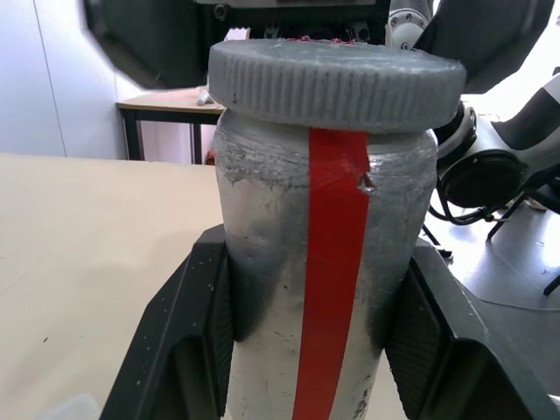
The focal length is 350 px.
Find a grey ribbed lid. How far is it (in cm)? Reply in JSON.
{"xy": [327, 85], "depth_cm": 5.3}
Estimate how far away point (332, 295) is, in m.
0.065
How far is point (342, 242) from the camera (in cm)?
6.1
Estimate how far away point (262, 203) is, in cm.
6.2
